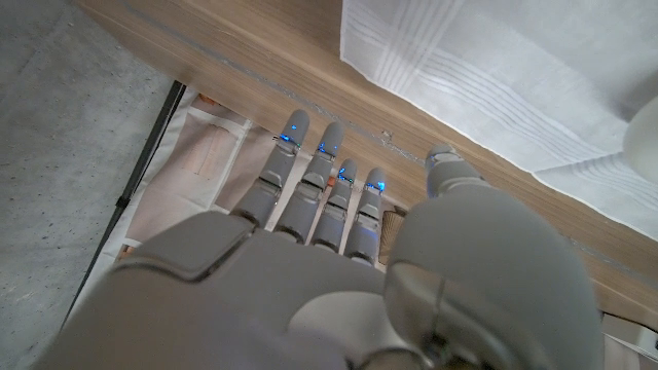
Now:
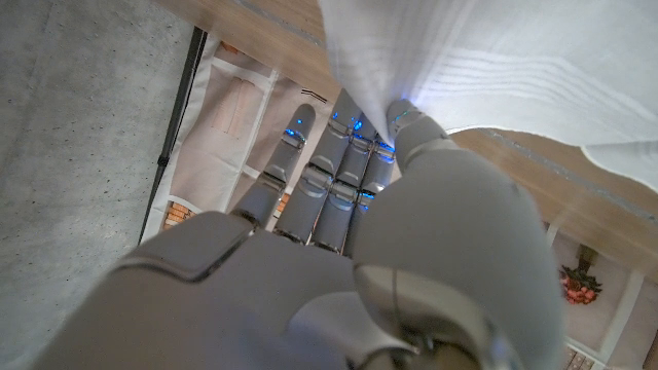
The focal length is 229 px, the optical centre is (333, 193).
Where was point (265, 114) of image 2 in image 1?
[237, 157]
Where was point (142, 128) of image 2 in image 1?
[103, 170]
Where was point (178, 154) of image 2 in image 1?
[142, 194]
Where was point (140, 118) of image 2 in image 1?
[102, 160]
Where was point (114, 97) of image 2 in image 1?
[79, 137]
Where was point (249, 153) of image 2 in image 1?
[219, 193]
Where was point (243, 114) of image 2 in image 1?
[215, 157]
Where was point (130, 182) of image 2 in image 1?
[77, 226]
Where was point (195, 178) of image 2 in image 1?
[158, 219]
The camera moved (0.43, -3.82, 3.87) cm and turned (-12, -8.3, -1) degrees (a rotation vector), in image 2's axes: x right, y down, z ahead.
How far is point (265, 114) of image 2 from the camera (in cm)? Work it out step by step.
In image 1: (237, 157)
Lens distortion: small
With the camera's turn undone = (237, 157) rotated by (12, 8.3, 1) degrees = (271, 107)
Shift in y = 107 - 114 = -7 px, too small to triangulate
Depth by eye ~ 56.9 cm
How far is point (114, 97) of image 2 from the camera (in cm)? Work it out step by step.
In image 1: (79, 137)
Lens distortion: small, but non-square pixels can throw off triangulation
Depth by eye ~ 54.5 cm
